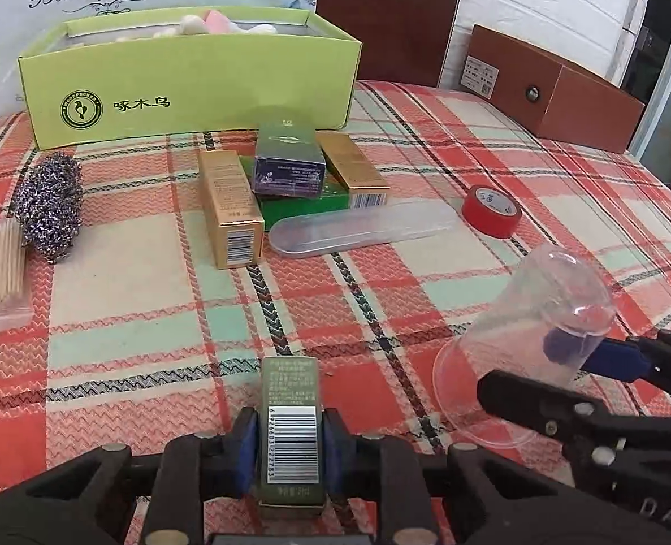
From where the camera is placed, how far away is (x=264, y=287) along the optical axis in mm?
216

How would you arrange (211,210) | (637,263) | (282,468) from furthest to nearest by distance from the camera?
(637,263), (211,210), (282,468)

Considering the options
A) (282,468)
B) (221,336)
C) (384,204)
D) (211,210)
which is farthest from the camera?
(384,204)

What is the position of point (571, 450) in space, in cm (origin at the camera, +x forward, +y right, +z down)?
(10.8, 7.6, 5.3)

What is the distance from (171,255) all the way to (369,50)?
0.428m

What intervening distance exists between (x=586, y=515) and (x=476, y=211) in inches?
10.76

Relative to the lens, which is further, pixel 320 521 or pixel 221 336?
pixel 221 336

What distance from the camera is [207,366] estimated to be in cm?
17.5

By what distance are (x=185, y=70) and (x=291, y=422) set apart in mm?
277

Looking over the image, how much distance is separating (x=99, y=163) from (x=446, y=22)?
0.492 metres

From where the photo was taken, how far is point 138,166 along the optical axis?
0.922 ft

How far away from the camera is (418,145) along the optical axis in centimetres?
39.5

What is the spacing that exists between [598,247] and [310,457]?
34.8 cm

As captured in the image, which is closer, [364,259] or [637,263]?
[364,259]

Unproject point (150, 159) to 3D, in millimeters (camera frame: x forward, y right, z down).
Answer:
(290, -138, -89)

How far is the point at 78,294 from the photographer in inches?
7.48

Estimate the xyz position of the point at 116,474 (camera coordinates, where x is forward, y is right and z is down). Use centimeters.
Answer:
(7.2, -4.5, 4.2)

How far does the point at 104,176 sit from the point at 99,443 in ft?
0.673

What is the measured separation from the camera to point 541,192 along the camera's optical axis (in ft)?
1.279

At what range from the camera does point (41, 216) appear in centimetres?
18.6

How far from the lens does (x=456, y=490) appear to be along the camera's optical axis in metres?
0.082

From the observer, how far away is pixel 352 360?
0.194 m

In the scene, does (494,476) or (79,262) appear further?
(79,262)
